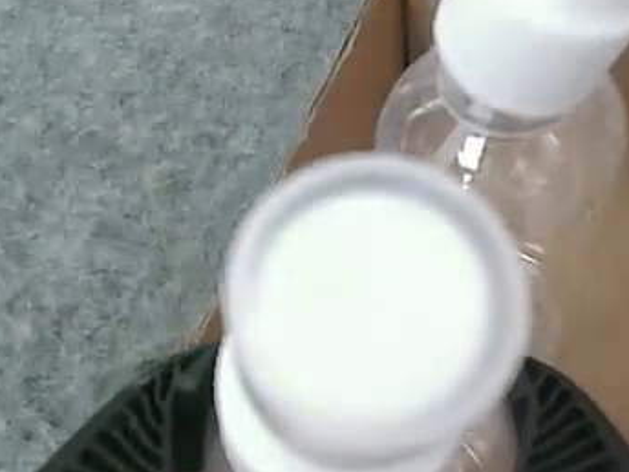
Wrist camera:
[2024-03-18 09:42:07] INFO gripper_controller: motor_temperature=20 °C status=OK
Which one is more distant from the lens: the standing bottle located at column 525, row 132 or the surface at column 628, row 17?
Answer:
the standing bottle located at column 525, row 132
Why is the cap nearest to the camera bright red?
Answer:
The cap nearest to the camera is white, not red.
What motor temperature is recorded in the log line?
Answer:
20 °C
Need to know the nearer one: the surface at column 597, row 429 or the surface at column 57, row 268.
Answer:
the surface at column 597, row 429
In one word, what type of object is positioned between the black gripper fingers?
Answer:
Bottle
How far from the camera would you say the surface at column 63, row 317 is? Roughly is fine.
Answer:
24 centimetres
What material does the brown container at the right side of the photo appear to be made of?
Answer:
It appears to be made of cardboard.
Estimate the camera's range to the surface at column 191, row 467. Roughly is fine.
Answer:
11 centimetres
